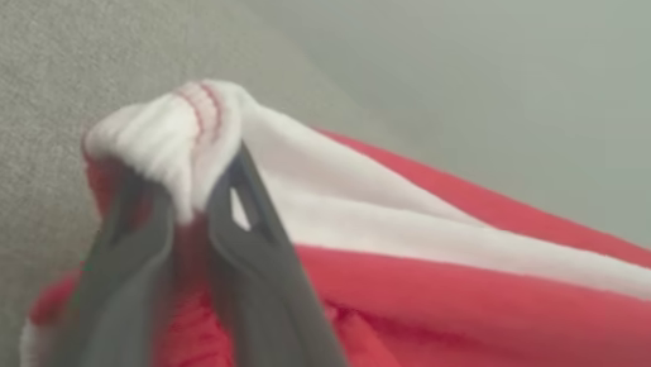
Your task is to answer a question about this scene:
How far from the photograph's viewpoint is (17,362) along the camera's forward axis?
0.131 meters

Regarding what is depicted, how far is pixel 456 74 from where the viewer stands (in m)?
0.736

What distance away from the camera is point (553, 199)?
920 mm

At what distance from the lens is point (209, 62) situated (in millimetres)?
249

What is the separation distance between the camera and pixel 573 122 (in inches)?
31.86

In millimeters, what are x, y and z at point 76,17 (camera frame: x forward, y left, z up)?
(190, 81, 53)

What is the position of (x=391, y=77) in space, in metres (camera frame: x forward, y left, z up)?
(0.733, -0.074, 0.120)

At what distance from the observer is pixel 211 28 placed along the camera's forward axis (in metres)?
0.268

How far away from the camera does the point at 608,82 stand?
76.2 cm

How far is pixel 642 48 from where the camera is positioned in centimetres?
72.7

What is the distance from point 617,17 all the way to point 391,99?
0.805 feet

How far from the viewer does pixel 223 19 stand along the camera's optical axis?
0.934 feet

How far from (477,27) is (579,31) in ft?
0.349

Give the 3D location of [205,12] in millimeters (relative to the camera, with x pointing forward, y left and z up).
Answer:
(273, 53, 77)
